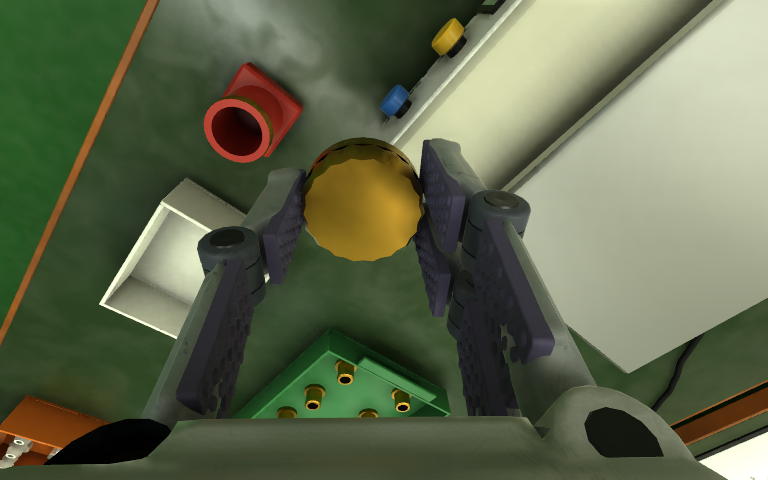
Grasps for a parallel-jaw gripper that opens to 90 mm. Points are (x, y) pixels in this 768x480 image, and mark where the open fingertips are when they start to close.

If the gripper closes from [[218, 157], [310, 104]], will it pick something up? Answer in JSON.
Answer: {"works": true}

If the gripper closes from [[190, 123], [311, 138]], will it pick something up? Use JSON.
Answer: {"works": true}

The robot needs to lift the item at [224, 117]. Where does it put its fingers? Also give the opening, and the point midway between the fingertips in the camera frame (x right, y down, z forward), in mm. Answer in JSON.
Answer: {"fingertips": [[208, 85], [291, 147]], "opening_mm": 59, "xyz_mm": [-84, -78, 230]}

